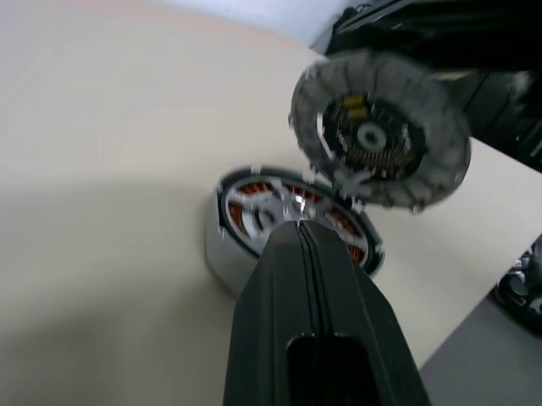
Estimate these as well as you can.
> How far back from the surface at (208,260) is the surface at (468,316) along the optical axis? (Unit: cm) Tell me briefly.
by 4.1 cm
> Could you check if the surface at (345,157) is closer to the camera than 28 cm? (yes/no)
yes
> How far is the surface at (359,90) from me, looking through this camera? (Unit: cm) Tell me briefly.
Its depth is about 12.0 cm.
> Tell me if the surface at (423,158) is nearer to the camera than 9 cm. (yes/no)
no
